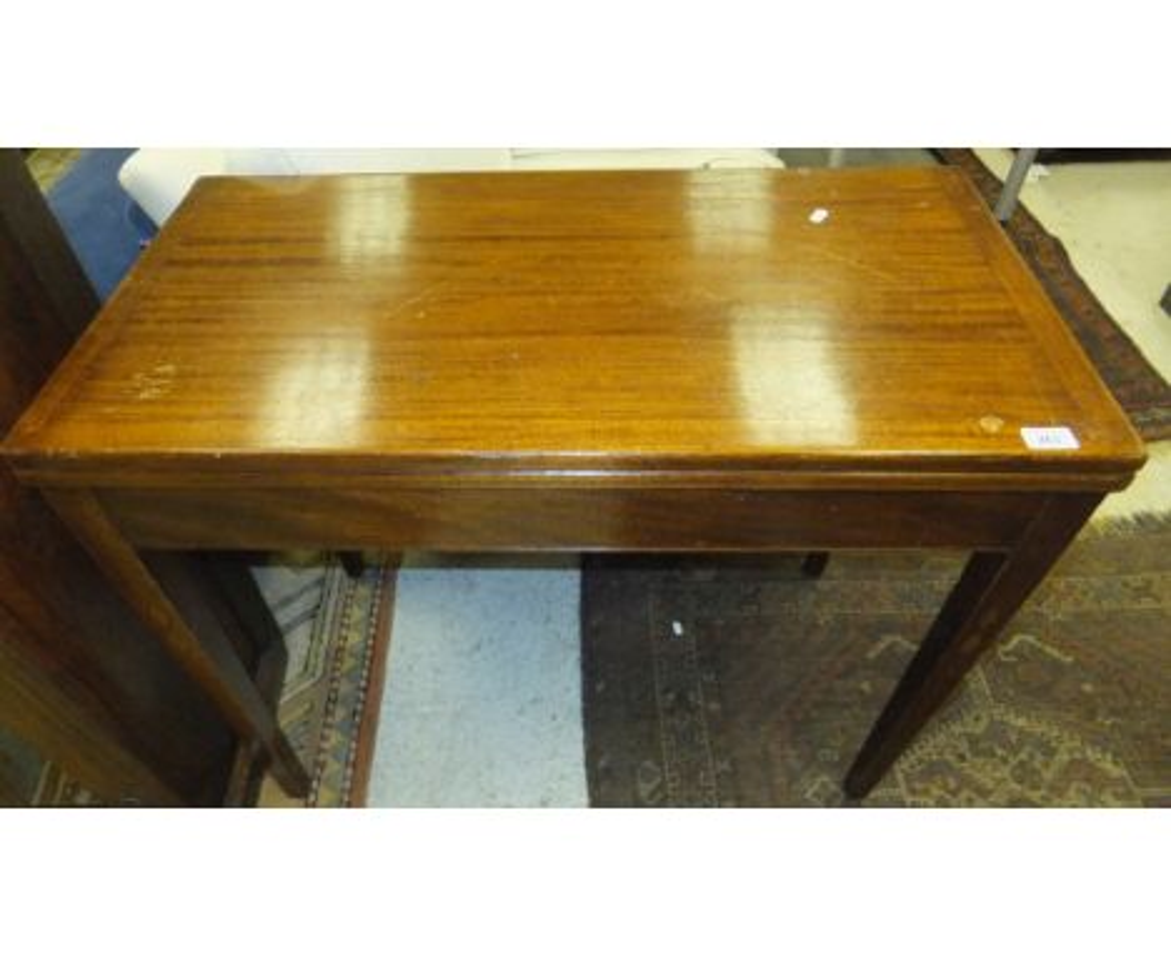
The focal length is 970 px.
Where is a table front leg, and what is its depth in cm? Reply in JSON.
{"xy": [967, 631], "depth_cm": 94.5}
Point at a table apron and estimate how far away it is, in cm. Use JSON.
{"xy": [569, 516], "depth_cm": 83.5}
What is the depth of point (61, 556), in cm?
93.8
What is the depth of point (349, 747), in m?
1.264
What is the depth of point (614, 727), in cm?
127.8
